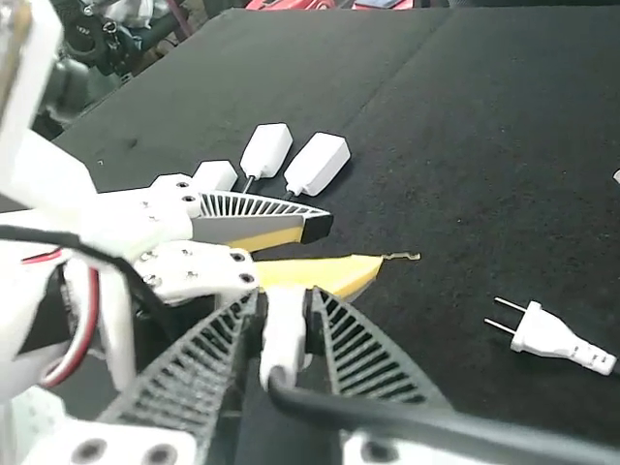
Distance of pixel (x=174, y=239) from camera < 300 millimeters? yes
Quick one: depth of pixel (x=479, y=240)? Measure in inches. ~9.8 inches
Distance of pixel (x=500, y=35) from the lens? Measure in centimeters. ~37.0 centimeters
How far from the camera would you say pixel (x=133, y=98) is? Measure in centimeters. ~55.3 centimeters
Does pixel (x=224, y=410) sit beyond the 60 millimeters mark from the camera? yes
